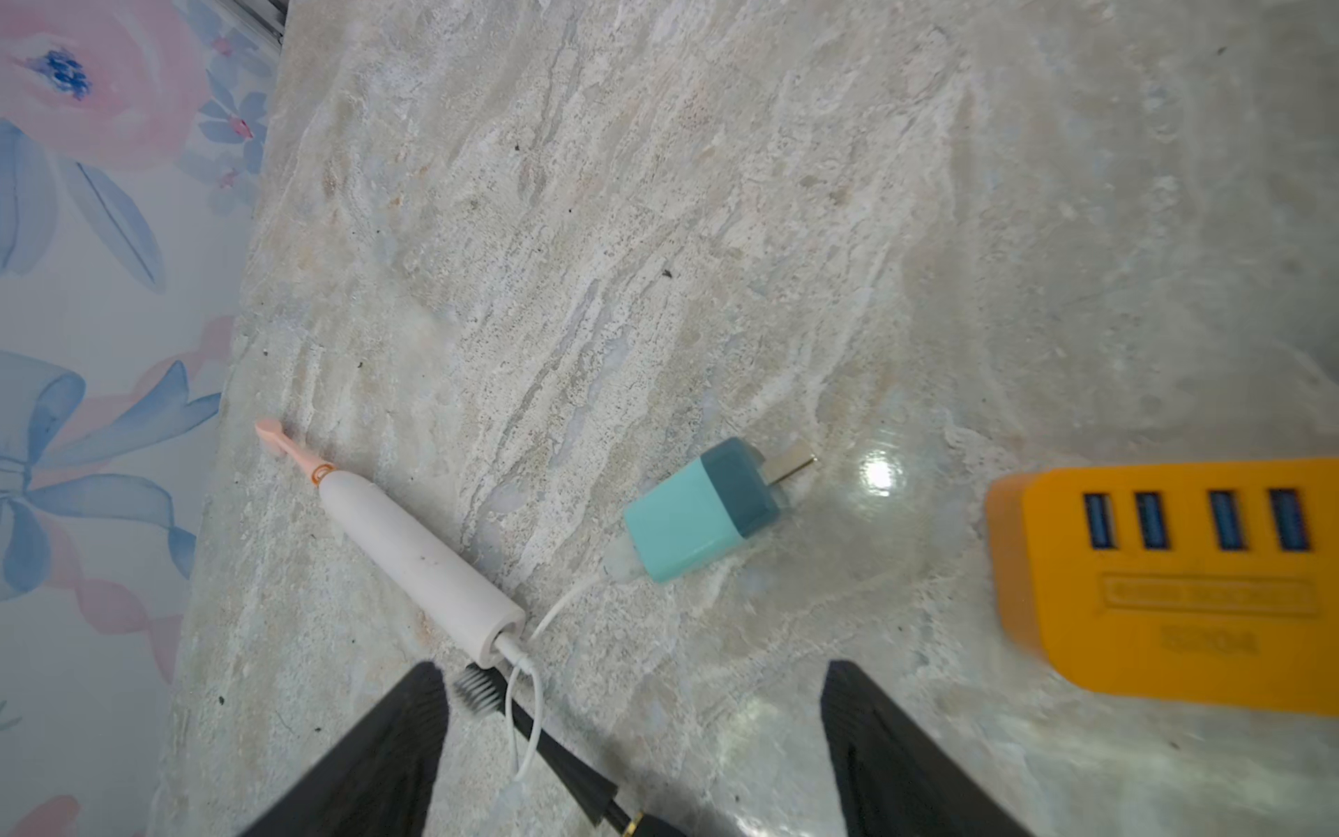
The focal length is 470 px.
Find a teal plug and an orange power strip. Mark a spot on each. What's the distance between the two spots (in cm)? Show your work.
Teal plug: pixel (696, 515), depth ≈ 14.1 cm
Orange power strip: pixel (1174, 579), depth ≈ 10.6 cm
Gap in the image plane ≈ 10.4 cm
Depth gap = 14.1 - 10.6 = 3.5 cm
Distance = sqrt(gap in the image plane^2 + depth gap^2) = sqrt(10.4^2 + 3.5^2) = 11.0 cm
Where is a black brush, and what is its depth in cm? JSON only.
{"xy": [551, 754], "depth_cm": 17.4}
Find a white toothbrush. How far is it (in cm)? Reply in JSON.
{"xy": [420, 559], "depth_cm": 20.4}
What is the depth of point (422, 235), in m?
0.27
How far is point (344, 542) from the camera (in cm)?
25.4
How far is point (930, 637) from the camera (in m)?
0.15
